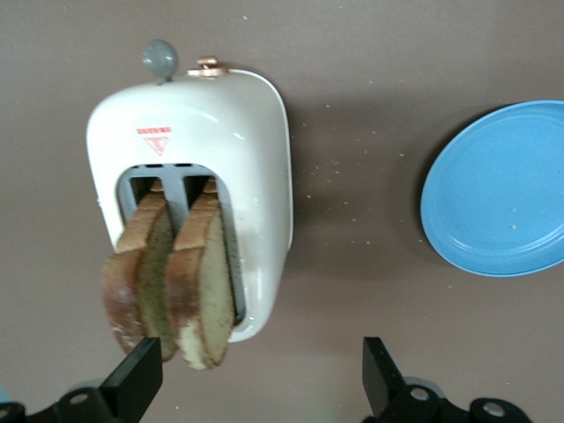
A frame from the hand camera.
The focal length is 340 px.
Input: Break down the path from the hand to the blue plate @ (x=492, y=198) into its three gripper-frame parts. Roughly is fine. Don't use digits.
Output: twenty-four centimetres to the right, six centimetres up, twenty-two centimetres forward
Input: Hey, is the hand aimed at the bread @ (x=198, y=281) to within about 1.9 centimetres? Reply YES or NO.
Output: NO
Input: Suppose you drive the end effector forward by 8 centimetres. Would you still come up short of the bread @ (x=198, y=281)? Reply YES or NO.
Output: NO
